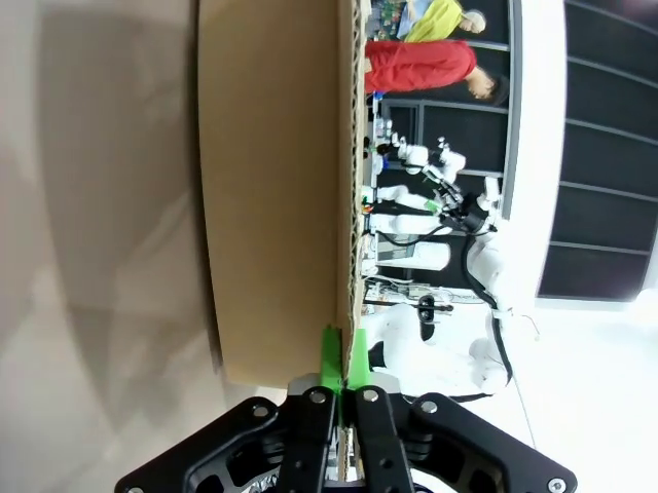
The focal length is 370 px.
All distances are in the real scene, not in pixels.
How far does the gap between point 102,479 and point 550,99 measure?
201.92 inches

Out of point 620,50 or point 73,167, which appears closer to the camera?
point 73,167

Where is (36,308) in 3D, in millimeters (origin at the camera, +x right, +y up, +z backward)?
(-125, -24, -123)

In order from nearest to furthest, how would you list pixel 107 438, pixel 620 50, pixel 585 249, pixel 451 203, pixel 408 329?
pixel 107 438 → pixel 451 203 → pixel 408 329 → pixel 620 50 → pixel 585 249

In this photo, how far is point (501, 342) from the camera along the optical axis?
39.58 inches

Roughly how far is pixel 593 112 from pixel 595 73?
0.54 m

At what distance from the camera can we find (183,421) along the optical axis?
251 mm

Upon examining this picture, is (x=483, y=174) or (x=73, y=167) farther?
(x=483, y=174)

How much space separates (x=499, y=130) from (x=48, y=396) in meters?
5.13

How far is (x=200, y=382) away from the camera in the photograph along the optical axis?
28.1cm

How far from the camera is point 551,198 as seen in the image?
437.5 cm

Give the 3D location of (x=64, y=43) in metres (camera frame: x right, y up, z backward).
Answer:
(-0.117, 0.092, -0.115)

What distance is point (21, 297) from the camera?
0.11 m

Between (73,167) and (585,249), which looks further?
(585,249)

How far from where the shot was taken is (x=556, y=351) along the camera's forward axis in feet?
13.31

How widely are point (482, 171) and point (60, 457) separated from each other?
5161 mm

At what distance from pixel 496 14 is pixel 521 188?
91.57 inches

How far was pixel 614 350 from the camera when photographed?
3.84 meters

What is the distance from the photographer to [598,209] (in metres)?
4.31

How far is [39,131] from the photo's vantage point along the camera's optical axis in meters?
0.12

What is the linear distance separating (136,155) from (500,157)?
509.0 centimetres

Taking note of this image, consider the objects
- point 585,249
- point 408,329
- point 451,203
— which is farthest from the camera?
point 585,249

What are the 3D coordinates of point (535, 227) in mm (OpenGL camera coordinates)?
(2826, 342, -4579)
